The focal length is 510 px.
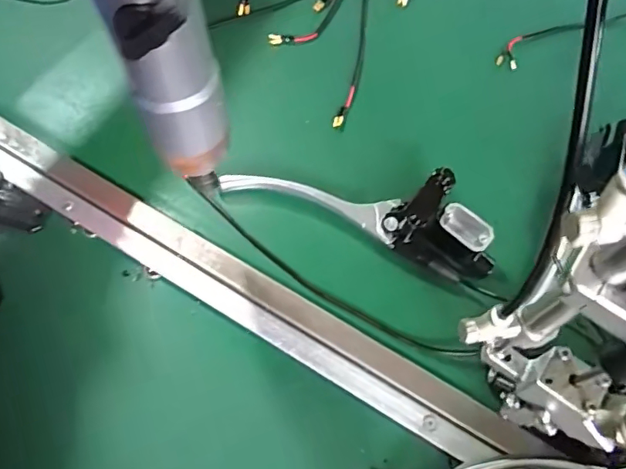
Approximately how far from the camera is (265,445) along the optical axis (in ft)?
1.112

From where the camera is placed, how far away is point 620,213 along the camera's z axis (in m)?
0.127

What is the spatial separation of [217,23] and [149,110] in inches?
11.23

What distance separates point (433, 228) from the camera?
1.264 feet

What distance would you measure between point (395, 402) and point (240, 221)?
17.3 centimetres

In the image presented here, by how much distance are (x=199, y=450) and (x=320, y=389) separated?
8.9 centimetres

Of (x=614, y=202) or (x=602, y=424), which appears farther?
(x=602, y=424)

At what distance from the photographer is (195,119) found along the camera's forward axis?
23.3 cm

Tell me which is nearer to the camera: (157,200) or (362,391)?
(362,391)

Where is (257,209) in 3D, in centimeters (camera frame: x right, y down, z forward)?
(-4.3, -1.9, 39.3)

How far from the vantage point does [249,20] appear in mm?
478

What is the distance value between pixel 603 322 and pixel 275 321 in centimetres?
23.8

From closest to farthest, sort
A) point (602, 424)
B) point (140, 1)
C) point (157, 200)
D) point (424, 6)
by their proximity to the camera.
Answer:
point (140, 1), point (602, 424), point (157, 200), point (424, 6)

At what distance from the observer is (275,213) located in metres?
0.394

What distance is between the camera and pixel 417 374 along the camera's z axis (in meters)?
0.360

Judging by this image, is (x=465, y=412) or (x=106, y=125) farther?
(x=106, y=125)

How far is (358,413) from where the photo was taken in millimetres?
345

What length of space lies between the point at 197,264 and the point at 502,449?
0.243 m

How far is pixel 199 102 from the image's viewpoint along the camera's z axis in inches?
8.86

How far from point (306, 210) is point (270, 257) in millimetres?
46

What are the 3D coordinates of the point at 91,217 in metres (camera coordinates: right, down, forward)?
(-0.168, -0.013, 0.384)

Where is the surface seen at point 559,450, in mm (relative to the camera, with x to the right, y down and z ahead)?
(159, 139, 333)

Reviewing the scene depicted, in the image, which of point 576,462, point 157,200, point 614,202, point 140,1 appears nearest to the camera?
point 614,202
